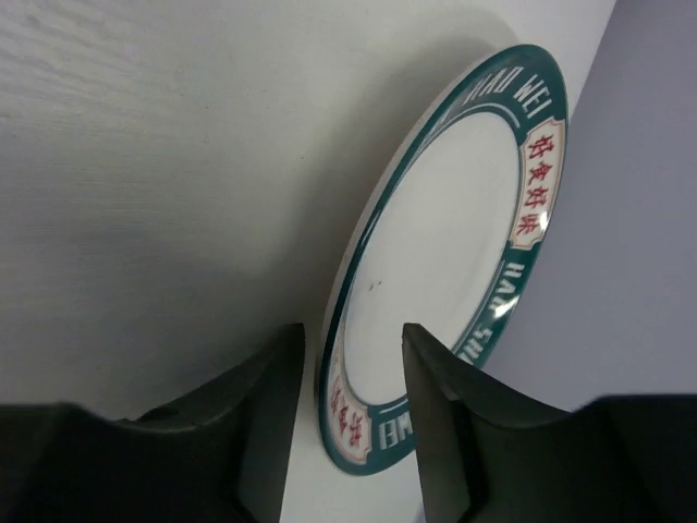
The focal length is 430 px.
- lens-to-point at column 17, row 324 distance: 74 mm
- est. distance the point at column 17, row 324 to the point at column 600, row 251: 374 mm
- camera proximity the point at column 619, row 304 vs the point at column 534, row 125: the point at column 534, row 125
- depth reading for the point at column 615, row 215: 335 mm
